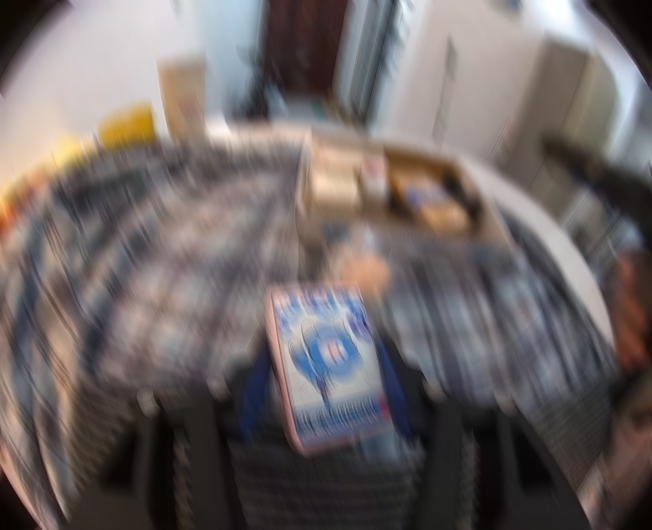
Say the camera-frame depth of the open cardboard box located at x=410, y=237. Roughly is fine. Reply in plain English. The camera's distance to the open cardboard box located at x=410, y=237 comes out to 0.22 metres.
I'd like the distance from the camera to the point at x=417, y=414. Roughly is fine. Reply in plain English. The z-distance from the camera to the point at x=417, y=414 is 0.07 metres.
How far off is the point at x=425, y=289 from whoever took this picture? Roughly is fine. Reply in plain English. The range from the camera to the point at x=425, y=289 is 0.22 metres.
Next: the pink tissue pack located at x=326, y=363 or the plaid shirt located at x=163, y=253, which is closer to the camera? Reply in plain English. Comparing the pink tissue pack located at x=326, y=363 with the plaid shirt located at x=163, y=253, the nearer to the camera is the pink tissue pack.
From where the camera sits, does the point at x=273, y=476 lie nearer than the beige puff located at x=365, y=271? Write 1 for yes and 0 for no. 1
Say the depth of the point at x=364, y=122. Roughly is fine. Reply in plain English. The point at x=364, y=122 sits 2.25 metres from the camera.
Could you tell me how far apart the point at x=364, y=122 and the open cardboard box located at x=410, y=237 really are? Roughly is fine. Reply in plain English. The Euclidean distance from the point at x=364, y=122 to the open cardboard box located at x=410, y=237 measures 2.58 metres.
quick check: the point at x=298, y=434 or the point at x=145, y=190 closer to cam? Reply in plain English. Out of the point at x=298, y=434 and the point at x=145, y=190, closest to the camera is the point at x=298, y=434.
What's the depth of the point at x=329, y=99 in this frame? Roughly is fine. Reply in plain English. The range from the camera to the point at x=329, y=99 is 2.75 metres.
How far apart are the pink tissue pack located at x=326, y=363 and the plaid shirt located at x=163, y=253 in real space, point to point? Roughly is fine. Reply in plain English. Taking depth into account, the pink tissue pack located at x=326, y=363 and the plaid shirt located at x=163, y=253 are 0.20 metres apart.
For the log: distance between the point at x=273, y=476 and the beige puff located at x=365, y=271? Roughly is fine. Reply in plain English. The beige puff located at x=365, y=271 lies at a distance from the point at x=273, y=476 of about 0.14 metres.
